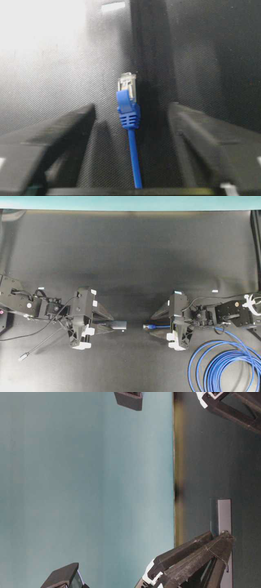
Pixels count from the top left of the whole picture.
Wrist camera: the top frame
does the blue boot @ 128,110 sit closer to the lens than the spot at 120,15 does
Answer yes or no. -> Yes
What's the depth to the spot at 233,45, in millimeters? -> 166 millimeters
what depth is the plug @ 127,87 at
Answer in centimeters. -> 15.7 centimeters
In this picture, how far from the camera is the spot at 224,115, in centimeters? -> 15.7 centimeters
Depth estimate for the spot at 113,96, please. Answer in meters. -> 0.170 meters
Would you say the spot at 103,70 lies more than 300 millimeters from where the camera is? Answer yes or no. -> No
